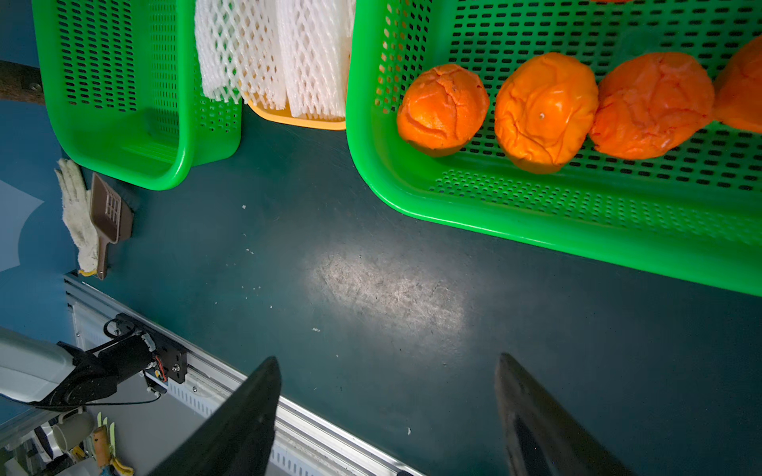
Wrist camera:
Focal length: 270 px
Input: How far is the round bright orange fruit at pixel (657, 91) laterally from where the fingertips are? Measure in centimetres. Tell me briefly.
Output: 16.5 cm right, roughly.
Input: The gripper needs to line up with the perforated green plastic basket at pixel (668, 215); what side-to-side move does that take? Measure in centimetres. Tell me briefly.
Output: Approximately 19.4 cm right.
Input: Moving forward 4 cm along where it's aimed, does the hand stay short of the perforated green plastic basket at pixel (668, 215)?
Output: yes
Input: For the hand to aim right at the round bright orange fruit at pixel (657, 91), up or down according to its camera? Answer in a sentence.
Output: The answer is up.
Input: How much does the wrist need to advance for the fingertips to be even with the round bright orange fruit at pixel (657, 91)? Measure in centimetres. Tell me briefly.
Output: Approximately 11.5 cm.
